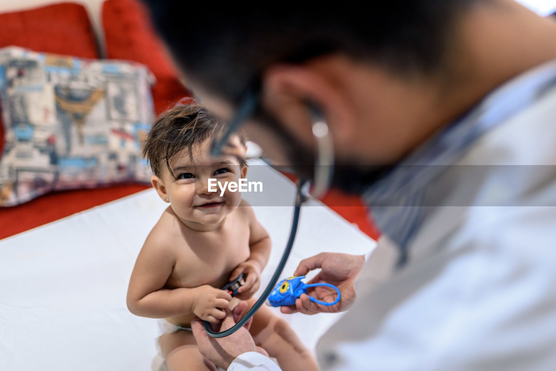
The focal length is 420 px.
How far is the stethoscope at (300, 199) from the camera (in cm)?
38.5
